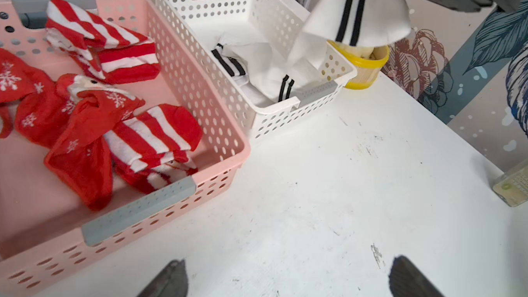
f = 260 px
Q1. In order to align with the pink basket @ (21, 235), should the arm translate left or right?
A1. Left.

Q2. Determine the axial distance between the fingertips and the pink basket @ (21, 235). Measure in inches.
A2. 4.0 inches.

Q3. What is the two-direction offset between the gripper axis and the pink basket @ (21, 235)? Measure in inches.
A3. Left by 9.2 inches / down by 4.0 inches.

